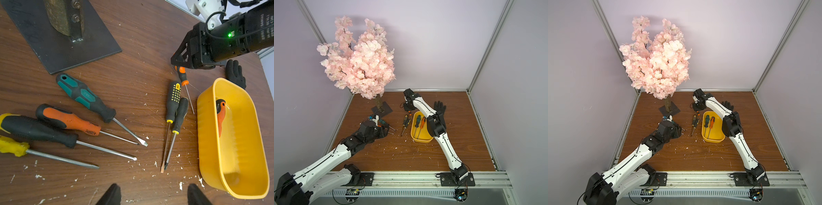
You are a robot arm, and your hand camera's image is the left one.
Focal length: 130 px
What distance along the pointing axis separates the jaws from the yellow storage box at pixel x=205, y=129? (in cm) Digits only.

17.4

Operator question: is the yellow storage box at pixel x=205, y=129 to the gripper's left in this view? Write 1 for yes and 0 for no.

0

